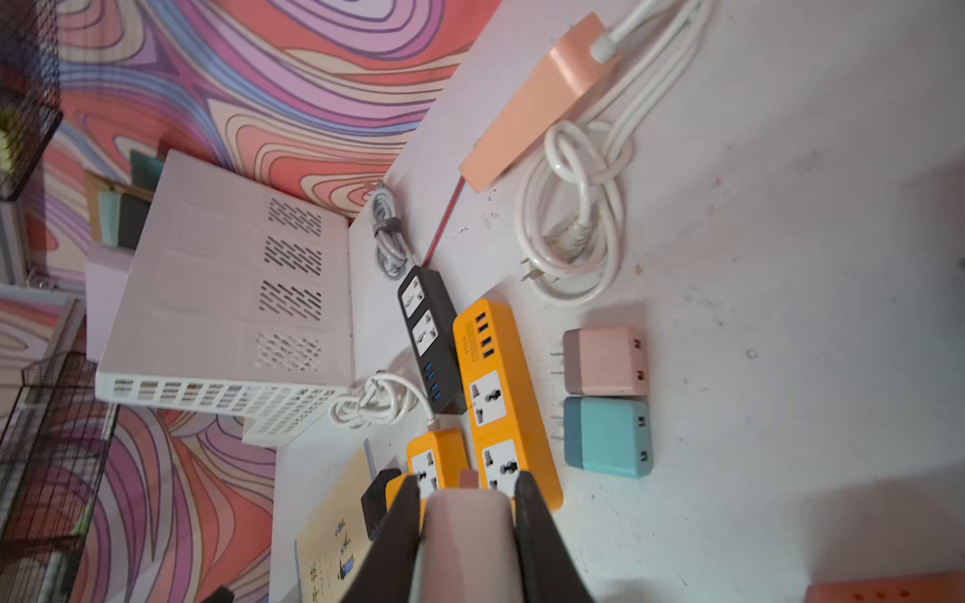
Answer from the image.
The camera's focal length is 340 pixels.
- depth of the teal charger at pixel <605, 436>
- approximately 0.209 metres
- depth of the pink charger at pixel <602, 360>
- approximately 0.220 metres
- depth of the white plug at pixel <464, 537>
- approximately 0.071 metres
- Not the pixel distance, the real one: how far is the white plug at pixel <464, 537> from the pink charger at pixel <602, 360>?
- approximately 0.173 metres
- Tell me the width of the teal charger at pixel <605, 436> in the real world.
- approximately 0.052 metres
